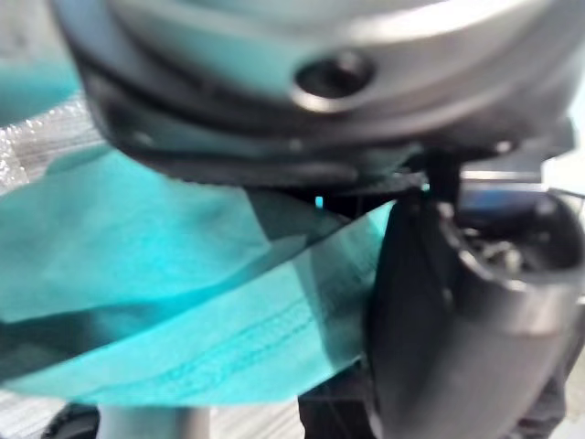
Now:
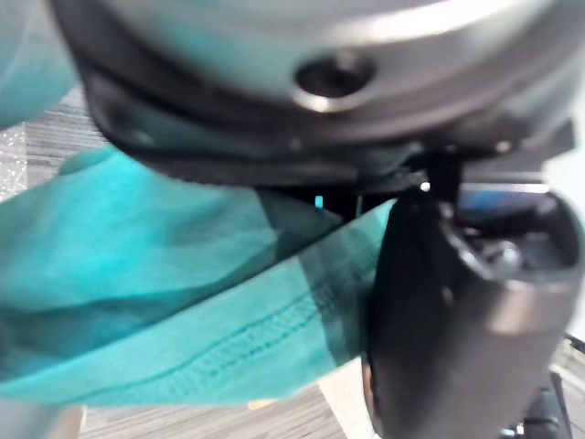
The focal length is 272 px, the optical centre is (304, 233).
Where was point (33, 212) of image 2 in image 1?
[38, 249]
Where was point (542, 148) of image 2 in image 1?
on the gripper
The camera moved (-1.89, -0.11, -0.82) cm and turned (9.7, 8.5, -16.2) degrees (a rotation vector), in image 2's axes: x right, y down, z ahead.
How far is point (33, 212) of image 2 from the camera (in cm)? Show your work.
Same point in image 1: (38, 249)
Lens distortion: small
With the camera's turn undone = (38, 249) rotated by (-9.7, -8.5, 16.2) degrees = (-54, 207)
Shift in x = -54 - 33 = -87 px
Pixels from centre = -54 - 304 = -358 px
Depth = (focal length * move right - pixels from centre * move ahead) / shift = (272 * (-1.89) - (-358) * (-0.82)) / (-87) = (-514.08 - 293.56) / (-87) = -807.64 / (-87) = 9.3 cm
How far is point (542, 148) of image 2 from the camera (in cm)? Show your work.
Same point in image 1: it moves with the camera, so can't triangulate
Depth: about 4.8 cm
